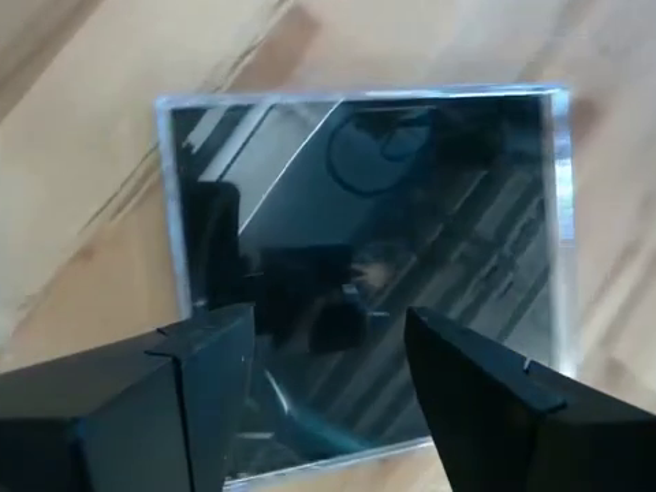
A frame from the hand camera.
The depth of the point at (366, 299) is 15.8 cm.
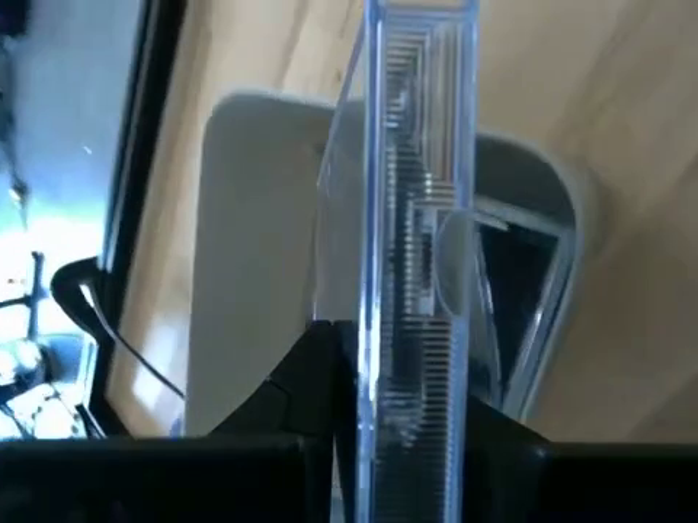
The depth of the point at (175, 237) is 33.9 cm.
